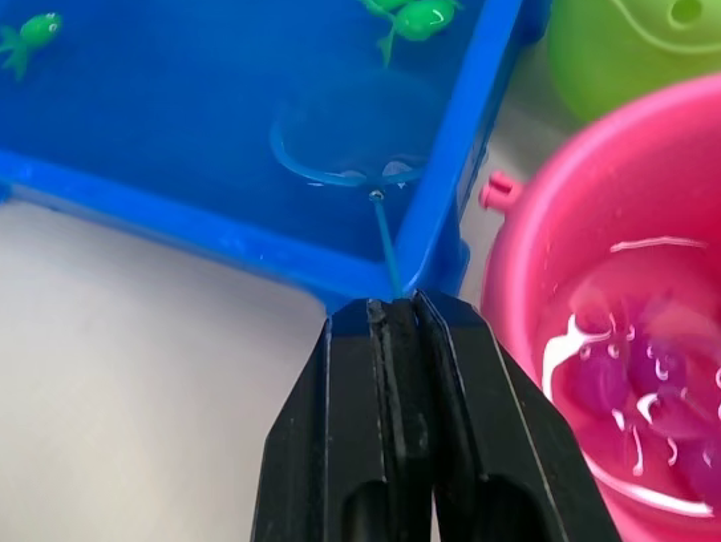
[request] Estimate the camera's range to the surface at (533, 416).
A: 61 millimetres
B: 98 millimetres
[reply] A
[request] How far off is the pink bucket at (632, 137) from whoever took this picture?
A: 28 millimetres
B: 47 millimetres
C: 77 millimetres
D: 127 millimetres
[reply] D
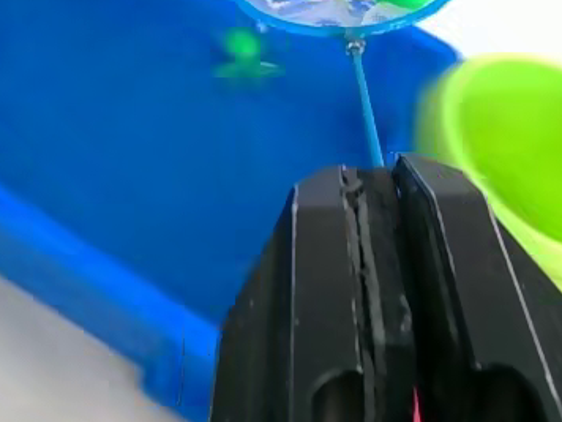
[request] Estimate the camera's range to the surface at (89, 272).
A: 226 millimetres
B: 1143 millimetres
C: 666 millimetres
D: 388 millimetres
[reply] A
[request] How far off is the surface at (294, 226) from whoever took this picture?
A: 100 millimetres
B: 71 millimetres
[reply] B
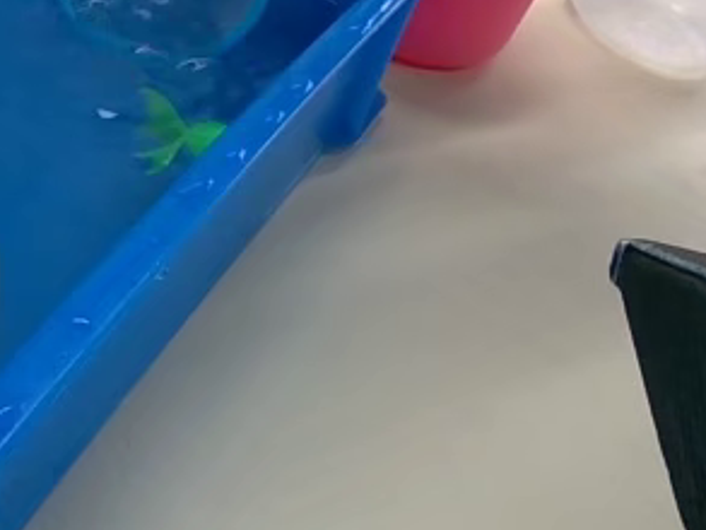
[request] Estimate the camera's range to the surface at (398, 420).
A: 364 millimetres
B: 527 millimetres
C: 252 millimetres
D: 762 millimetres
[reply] C
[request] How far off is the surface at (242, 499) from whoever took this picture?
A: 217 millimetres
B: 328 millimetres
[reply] A
